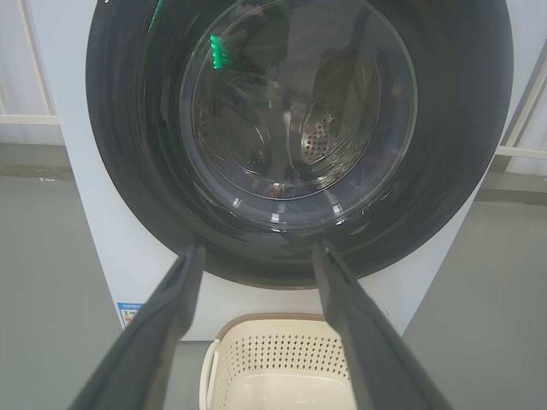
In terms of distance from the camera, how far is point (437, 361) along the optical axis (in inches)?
23.75

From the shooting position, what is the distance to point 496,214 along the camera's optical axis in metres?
1.304

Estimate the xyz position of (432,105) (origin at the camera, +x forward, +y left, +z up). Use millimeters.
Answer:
(351, -195, 122)

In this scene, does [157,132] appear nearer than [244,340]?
Yes

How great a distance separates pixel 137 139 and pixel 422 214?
1.289 ft

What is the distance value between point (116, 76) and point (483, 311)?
965mm

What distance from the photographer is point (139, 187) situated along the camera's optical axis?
0.372 meters

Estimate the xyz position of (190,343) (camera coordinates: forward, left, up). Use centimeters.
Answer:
(57.9, 17.8, -29.5)

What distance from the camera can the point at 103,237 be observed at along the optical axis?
0.450 meters

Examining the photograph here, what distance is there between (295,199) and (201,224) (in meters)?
0.151

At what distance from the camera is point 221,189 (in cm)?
42.3

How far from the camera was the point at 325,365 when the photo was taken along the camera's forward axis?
1.730 ft

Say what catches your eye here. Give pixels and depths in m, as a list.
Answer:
- door (300,114): 0.395 m
- basket (277,352): 0.522 m

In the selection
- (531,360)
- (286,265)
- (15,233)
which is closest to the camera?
(286,265)

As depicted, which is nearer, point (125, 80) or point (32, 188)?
point (125, 80)

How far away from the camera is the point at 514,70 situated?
1.124 ft

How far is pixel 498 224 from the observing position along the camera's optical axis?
3.980 ft

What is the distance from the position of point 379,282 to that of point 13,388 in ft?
2.287
